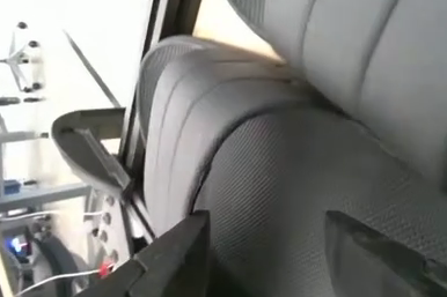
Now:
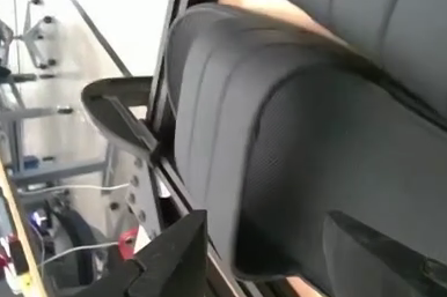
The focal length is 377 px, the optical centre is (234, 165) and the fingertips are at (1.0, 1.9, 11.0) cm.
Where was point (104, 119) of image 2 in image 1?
[74, 154]
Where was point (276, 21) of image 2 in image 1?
[249, 54]
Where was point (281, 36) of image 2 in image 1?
[253, 69]
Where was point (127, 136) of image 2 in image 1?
[98, 173]
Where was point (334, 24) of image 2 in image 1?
[305, 66]
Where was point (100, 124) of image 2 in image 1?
[69, 159]
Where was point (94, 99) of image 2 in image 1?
[64, 133]
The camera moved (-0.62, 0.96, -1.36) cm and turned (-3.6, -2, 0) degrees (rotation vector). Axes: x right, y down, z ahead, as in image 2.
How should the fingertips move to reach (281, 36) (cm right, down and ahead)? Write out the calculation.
Same point in image 1: (253, 69)
Lens distortion: small, but the shift is too small to rely on once the turn is undone
Depth by eye ≈ 14.2 cm
Right of the camera = (x - centre x) × depth / focal length = (281 - 234) × 14.2 / 377 = 1.8 cm
Down from the camera = (y - centre y) × depth / focal length = (36 - 165) × 14.2 / 377 = -4.9 cm
Offset = (right, down, depth) - fingertips = (1.8, -4.9, 14.2) - (1.0, 1.9, 11.0) = (0.8, -6.8, 3.2) cm
If I closed now, would that point be between the fingertips? no
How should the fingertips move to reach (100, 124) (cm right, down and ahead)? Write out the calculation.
Same point in image 1: (69, 159)
Lens distortion: small
Corrected for the turn = (69, 159) rotated by (3.6, 2, 0) degrees = (84, 136)
Parallax in x = 84 - 100 = -16 px
Pixels from centre = 84 - 234 = -150 px
Depth = (focal length × move right - pixels from centre × move ahead) / parallax = (377 × (-0.62) - (-150) × (-1.36)) / (-16) = (-233.74 - 204) / (-16) = -437.74 / (-16) = 27.4 cm
Right of the camera ≈ -9.9 cm
Down from the camera ≈ -3.0 cm
Offset = (right, down, depth) - fingertips = (-9.9, -3.0, 27.4) - (1.0, 1.9, 11.0) = (-10.9, -4.9, 16.4) cm
If I closed now, would that point be between the fingertips? no
